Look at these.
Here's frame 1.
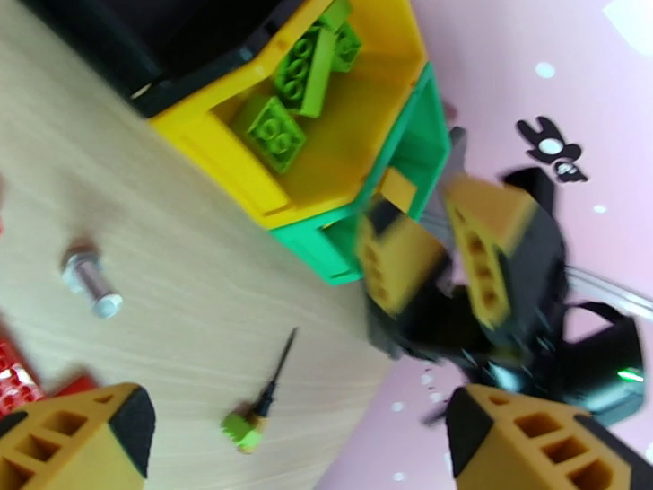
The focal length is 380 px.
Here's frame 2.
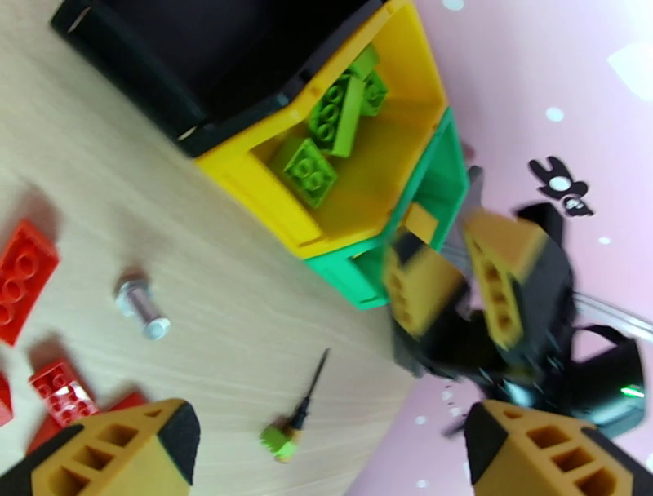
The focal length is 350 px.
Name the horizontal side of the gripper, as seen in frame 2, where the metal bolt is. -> Left.
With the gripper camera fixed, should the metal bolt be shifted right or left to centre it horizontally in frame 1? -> Right.
